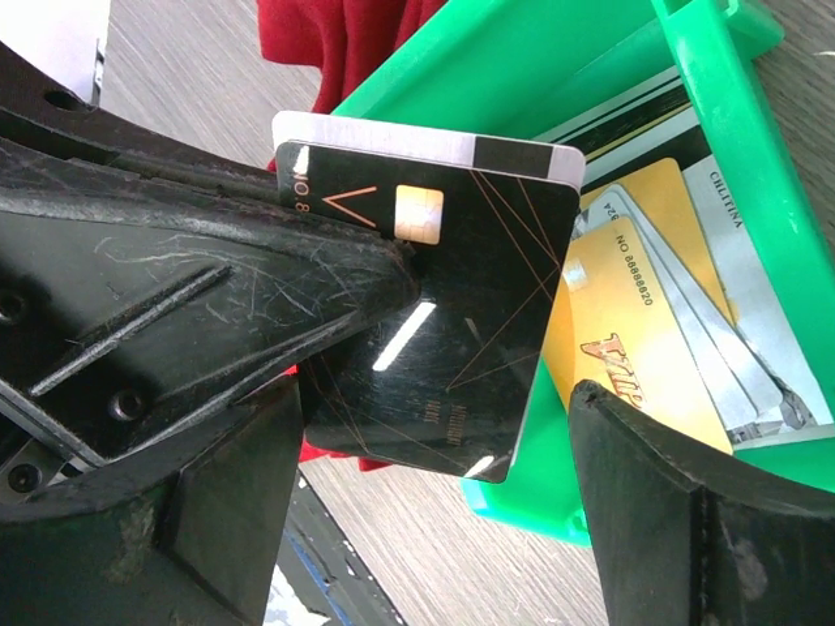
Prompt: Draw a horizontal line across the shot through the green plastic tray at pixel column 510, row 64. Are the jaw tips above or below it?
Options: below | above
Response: below

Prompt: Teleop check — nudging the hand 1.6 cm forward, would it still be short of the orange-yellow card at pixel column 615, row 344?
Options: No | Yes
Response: Yes

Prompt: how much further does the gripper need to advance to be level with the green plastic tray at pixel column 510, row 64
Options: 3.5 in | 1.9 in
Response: 3.5 in

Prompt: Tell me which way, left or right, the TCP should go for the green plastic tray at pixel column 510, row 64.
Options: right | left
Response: right

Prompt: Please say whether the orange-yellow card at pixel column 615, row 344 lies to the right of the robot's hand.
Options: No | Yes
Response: Yes

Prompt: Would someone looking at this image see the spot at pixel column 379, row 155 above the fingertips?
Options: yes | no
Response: yes

